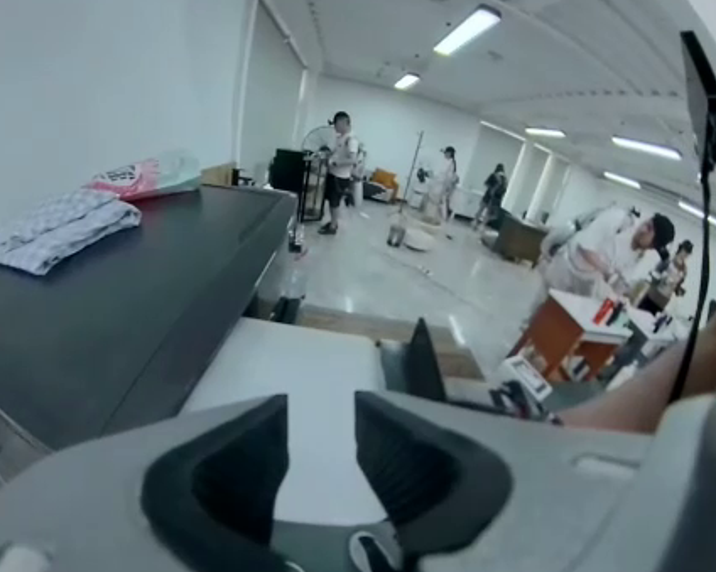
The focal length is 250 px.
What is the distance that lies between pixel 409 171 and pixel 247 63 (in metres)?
4.22

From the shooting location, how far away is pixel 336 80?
13.407 feet

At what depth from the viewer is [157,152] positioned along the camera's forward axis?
822 mm

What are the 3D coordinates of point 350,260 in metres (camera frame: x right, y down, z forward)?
(-0.082, -0.288, 2.891)

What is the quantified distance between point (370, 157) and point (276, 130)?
2.36m

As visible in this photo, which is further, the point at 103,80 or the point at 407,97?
the point at 407,97

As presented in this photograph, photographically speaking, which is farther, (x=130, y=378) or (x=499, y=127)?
(x=499, y=127)

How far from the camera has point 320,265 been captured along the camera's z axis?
2616mm

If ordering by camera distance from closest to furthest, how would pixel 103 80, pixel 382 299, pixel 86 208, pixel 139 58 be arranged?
pixel 86 208 < pixel 103 80 < pixel 139 58 < pixel 382 299

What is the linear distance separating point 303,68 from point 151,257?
5140 mm

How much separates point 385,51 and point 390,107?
54.45 inches

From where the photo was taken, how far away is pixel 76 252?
0.666 feet

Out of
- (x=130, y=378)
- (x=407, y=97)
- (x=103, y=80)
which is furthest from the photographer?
(x=407, y=97)

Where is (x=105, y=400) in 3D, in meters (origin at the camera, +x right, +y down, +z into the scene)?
(-0.162, 0.082, 0.112)

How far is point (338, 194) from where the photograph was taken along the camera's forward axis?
10.825 ft

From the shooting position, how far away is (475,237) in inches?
198.71

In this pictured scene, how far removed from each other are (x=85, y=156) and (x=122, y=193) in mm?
501

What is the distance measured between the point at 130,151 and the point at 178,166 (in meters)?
0.61

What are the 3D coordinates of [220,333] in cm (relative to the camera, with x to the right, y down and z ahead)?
(-11.4, 4.2, 19.3)

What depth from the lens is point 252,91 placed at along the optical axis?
1931mm

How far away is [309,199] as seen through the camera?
11.523ft

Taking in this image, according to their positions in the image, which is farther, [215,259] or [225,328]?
[215,259]

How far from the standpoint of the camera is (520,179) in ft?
17.09
